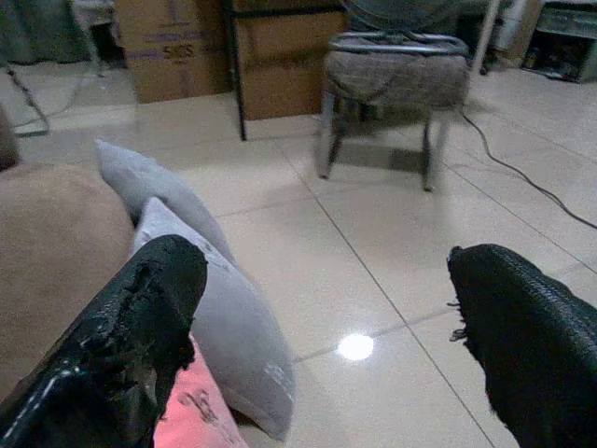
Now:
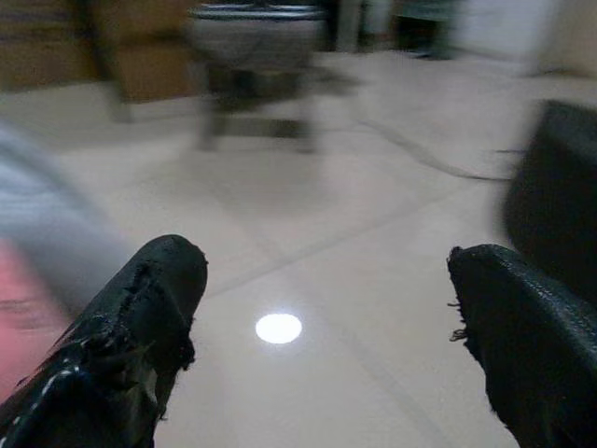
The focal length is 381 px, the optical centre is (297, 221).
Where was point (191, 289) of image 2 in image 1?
on the gripper
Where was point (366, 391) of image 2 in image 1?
out of view
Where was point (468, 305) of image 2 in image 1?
on the gripper
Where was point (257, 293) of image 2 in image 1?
[377, 356]
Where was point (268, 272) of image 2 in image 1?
[387, 332]
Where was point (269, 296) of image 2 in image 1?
[389, 362]
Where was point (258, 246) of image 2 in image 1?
[377, 300]
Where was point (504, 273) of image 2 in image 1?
on the gripper
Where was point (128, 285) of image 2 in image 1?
on the gripper
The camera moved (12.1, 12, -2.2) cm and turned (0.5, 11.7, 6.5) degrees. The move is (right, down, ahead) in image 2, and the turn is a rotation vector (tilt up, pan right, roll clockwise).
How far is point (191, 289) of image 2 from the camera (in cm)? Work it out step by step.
Same point in image 1: it moves with the camera, so can't triangulate
Depth ~ 9.0 cm
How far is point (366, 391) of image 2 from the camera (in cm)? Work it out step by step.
Same point in image 1: out of view, so can't triangulate
Depth ~ 67.3 cm
